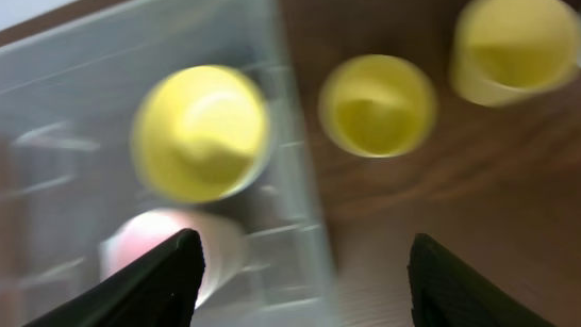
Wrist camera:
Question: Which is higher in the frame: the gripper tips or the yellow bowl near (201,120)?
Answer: the yellow bowl near (201,120)

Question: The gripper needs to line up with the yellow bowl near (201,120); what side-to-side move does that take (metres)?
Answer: 0.101 metres left

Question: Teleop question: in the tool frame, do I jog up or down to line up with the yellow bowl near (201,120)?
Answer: down

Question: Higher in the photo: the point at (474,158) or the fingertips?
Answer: the point at (474,158)

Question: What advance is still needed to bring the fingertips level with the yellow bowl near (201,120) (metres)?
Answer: approximately 0.247 metres

